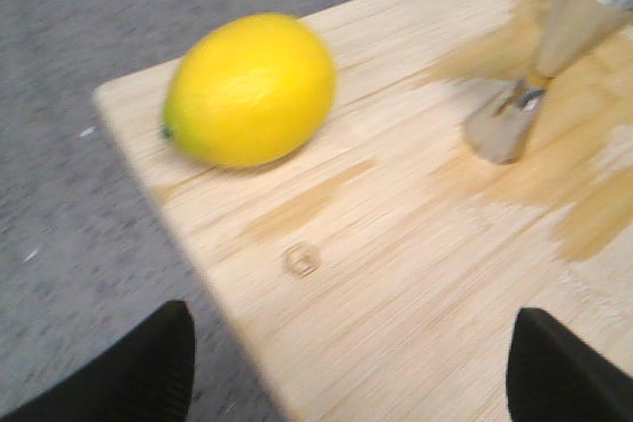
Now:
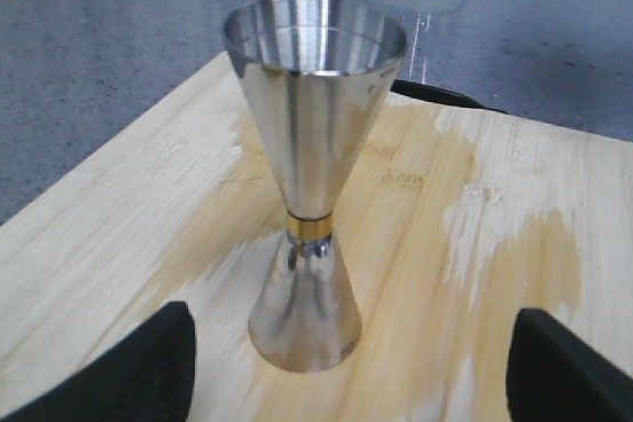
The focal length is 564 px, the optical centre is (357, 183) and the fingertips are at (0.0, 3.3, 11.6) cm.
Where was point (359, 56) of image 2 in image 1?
out of view
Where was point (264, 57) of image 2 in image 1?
out of view
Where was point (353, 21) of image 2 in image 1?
out of view
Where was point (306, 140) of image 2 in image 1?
[569, 32]
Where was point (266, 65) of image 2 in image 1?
out of view
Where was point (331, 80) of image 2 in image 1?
[601, 5]
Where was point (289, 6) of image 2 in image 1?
out of view
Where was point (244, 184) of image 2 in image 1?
[500, 41]
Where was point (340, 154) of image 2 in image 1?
[578, 50]
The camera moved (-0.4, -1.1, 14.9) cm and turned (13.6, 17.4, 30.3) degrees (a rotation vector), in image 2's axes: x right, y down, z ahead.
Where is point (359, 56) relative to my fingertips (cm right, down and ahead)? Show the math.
In image 1: out of view, so can't triangulate
Depth by eye ≈ 15.5 cm
Right of the camera = (x - centre x) * depth / focal length = (359 - 357) * 15.5 / 564 = 0.1 cm
Down from the camera = (y - centre y) * depth / focal length = (56 - 183) * 15.5 / 564 = -3.5 cm
Offset = (right, down, depth) - fingertips = (0.1, -3.5, 15.5) - (0.0, 3.3, 11.6) = (0.1, -6.8, 3.9) cm
Is that point where the fingertips would close? no
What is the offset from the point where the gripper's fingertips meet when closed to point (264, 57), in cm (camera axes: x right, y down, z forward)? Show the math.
In image 1: out of view, so can't triangulate
Depth by eye ≈ 14.9 cm
Right of the camera = (x - centre x) * depth / focal length = (264 - 357) * 14.9 / 564 = -2.5 cm
Down from the camera = (y - centre y) * depth / focal length = (57 - 183) * 14.9 / 564 = -3.3 cm
Offset = (right, down, depth) - fingertips = (-2.5, -3.3, 14.9) - (0.0, 3.3, 11.6) = (-2.5, -6.6, 3.3) cm
Is that point where the fingertips would close? no
